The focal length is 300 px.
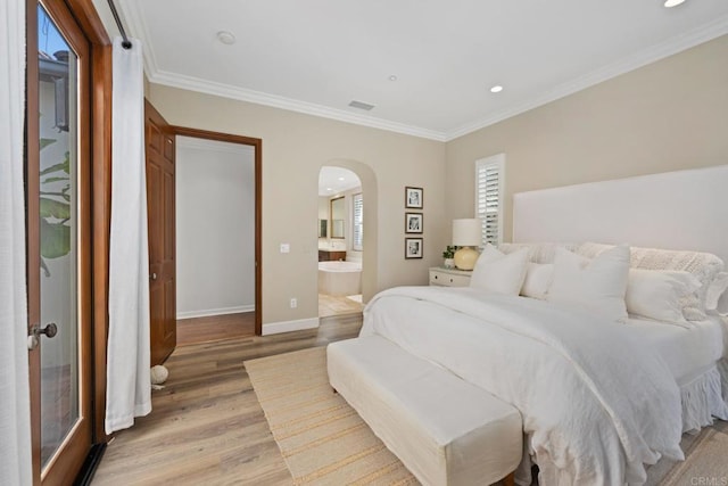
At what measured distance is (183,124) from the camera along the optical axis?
3275 mm

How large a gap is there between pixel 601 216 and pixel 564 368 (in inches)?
87.6

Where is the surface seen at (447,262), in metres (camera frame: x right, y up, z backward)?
(1.21, -0.28, -4.40)

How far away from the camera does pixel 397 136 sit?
15.0 feet

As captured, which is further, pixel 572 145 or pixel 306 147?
pixel 306 147

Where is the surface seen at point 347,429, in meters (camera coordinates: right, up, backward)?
(-0.11, -1.21, -1.96)

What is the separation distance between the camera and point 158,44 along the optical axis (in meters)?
2.67

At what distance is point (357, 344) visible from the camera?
2.36m

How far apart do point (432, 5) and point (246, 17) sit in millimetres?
1399

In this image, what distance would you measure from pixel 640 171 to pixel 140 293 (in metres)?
4.16

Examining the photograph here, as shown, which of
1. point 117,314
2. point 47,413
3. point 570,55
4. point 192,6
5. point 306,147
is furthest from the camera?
point 306,147

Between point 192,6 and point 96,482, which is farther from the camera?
point 192,6

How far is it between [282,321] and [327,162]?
2186 millimetres

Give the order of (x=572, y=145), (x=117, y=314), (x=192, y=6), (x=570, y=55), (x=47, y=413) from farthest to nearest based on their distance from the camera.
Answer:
1. (x=572, y=145)
2. (x=570, y=55)
3. (x=192, y=6)
4. (x=117, y=314)
5. (x=47, y=413)

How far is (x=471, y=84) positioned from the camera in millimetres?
3322

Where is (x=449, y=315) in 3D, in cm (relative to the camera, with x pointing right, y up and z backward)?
(57, -48, -202)

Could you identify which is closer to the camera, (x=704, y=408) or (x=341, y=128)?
(x=704, y=408)

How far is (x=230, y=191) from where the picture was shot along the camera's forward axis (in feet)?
15.9

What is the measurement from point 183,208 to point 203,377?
2.84 metres

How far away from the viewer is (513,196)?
3.83m

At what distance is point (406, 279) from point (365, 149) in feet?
6.77

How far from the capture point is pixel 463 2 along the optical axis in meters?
2.15

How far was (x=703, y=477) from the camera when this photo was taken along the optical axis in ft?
5.10
